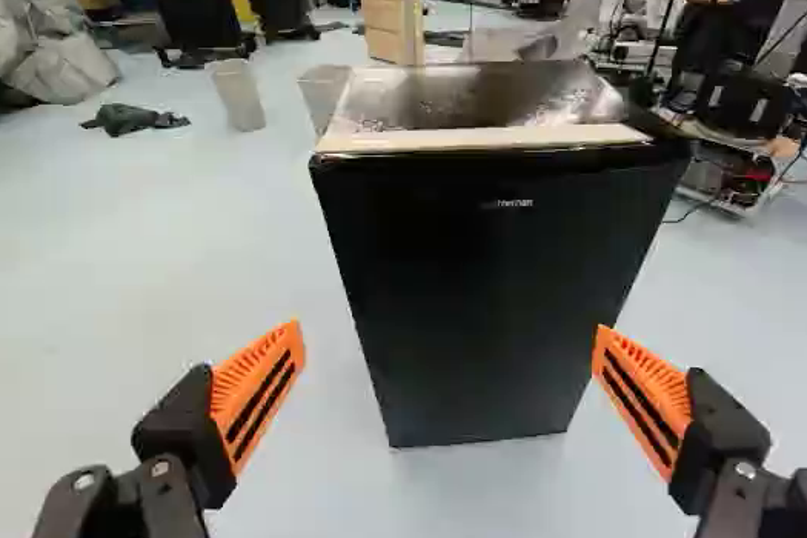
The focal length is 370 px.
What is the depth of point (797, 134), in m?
1.459
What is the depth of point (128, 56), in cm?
413.8
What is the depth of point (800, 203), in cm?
179.2
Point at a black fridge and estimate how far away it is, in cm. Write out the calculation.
Pixel: (492, 283)
Edges: (337, 260), (654, 236)
Size in the image = sqrt((654 - 337)**2 + (260 - 236)**2) = 318 px
True size ~ 46.3 cm
Distance = focal length * true size / size in the image = 370 * 46.3 / 318 = 53.9 cm
